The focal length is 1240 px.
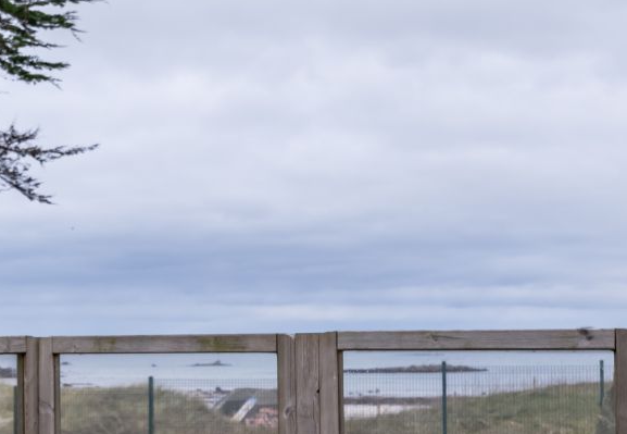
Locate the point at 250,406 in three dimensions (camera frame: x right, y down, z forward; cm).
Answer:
(-27, 82, 535)

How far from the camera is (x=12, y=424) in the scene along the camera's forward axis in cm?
570

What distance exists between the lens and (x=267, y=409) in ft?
17.4

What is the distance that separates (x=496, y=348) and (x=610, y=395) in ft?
1.54

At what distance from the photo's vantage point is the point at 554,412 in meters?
4.82

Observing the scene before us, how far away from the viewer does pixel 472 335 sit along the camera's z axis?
4922 mm

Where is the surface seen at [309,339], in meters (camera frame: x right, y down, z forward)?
(-0.02, 0.52, 5.20)

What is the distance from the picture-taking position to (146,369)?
553 centimetres

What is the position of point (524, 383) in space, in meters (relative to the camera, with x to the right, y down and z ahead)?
(0.83, 0.65, 4.86)

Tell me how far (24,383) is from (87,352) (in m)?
0.36

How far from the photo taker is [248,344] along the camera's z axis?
531 cm

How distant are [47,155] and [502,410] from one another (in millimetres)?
11479

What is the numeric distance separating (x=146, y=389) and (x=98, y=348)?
0.98 feet

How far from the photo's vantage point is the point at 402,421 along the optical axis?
5.07 metres

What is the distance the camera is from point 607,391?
4748mm

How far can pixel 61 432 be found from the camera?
5.71 metres
